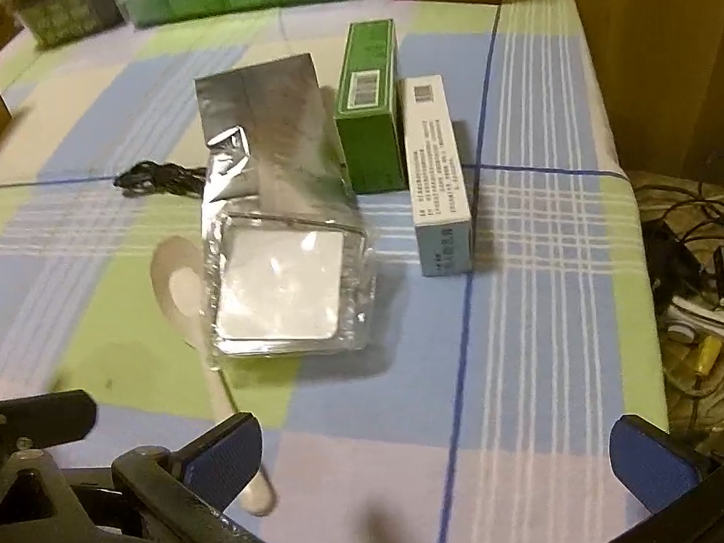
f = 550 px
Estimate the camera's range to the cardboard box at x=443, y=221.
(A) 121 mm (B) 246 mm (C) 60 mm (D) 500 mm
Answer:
(B) 246 mm
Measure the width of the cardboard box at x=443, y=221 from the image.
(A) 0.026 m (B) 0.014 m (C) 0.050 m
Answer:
(A) 0.026 m
